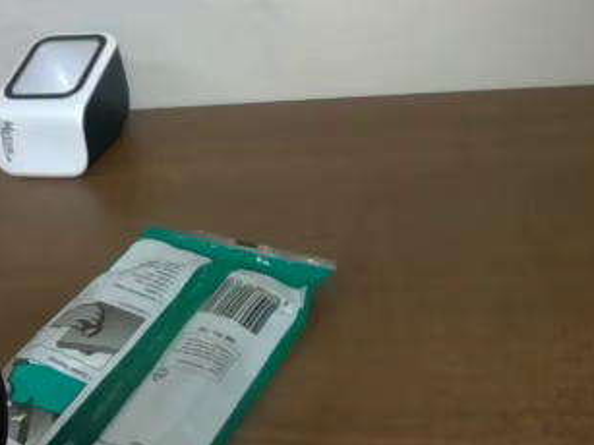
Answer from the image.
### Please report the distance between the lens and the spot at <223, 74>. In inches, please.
That's 24.0 in.

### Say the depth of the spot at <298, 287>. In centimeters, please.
That's 36.9 cm.

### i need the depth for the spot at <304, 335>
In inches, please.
The spot at <304, 335> sits about 13.9 in away.

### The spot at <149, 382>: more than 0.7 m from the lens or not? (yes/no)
no

